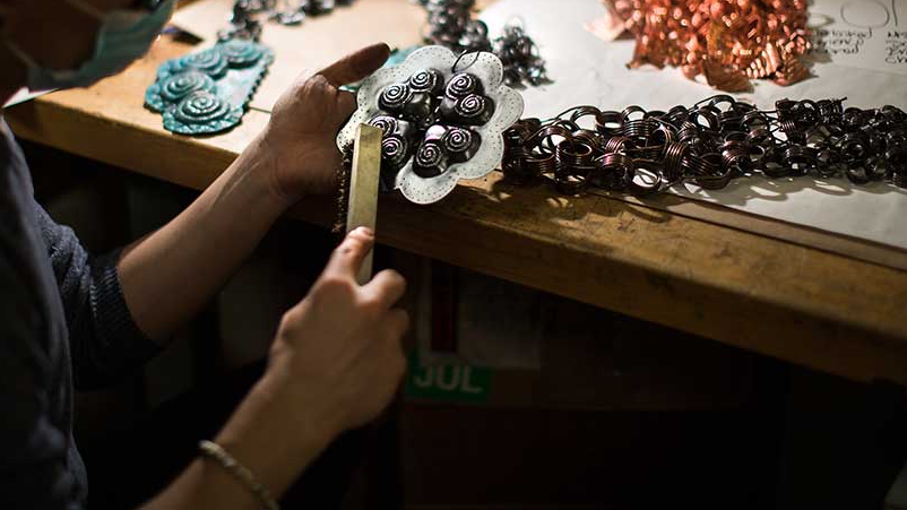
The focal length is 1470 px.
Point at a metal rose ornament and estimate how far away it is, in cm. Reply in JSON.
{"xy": [437, 120], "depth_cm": 117.9}
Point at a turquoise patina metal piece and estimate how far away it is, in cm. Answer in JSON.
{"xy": [208, 87], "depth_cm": 132.9}
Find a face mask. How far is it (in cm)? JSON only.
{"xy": [106, 46], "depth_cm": 104.2}
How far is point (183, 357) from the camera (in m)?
1.630
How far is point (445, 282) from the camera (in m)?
1.433
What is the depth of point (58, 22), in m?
1.003
